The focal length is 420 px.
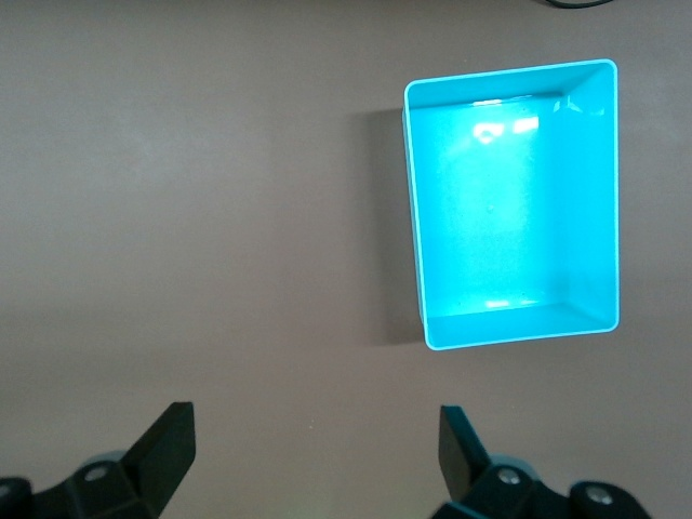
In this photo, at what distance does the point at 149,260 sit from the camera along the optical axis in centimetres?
60.3

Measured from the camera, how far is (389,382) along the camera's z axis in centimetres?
63.2

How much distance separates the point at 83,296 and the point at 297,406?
1.170ft

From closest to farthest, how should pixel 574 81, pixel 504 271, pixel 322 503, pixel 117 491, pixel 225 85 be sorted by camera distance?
pixel 117 491
pixel 574 81
pixel 225 85
pixel 504 271
pixel 322 503

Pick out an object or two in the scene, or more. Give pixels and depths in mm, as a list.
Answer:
- turquoise bin (589, 195): 531 mm

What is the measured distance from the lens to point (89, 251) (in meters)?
0.601

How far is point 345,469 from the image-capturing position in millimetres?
656

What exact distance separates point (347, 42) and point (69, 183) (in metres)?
0.434

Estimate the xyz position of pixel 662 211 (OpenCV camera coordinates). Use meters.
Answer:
(0.446, -0.071, 0.589)

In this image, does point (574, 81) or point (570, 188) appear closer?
point (574, 81)

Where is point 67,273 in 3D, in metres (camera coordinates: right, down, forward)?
(-0.411, 0.017, 0.606)

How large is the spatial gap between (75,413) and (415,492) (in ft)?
1.794

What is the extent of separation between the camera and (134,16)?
551 mm

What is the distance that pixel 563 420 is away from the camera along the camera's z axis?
641 millimetres

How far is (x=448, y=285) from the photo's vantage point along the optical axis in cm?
61.0

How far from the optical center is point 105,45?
556 mm

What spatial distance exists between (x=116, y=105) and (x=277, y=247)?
0.959 ft

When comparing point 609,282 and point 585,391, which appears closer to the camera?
point 609,282
